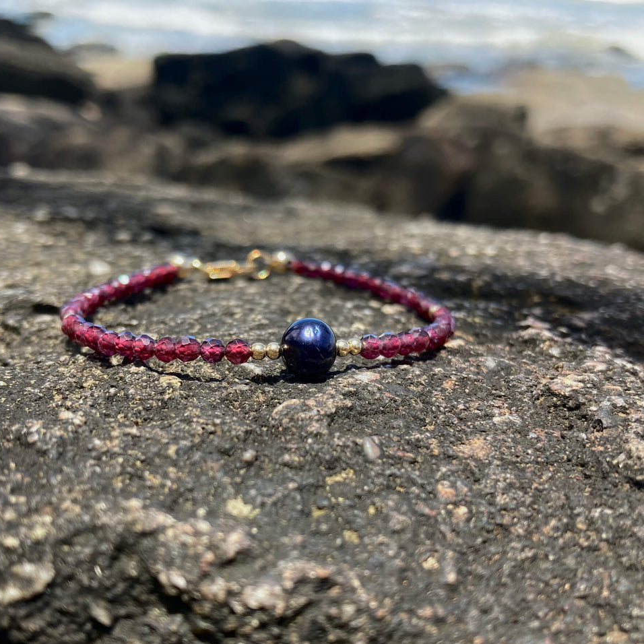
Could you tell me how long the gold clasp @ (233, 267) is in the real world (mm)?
21mm.
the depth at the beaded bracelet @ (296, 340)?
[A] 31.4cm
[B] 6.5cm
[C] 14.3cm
C
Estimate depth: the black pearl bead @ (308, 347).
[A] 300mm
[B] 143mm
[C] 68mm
B
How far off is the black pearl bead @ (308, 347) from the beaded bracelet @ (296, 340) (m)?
0.002m.
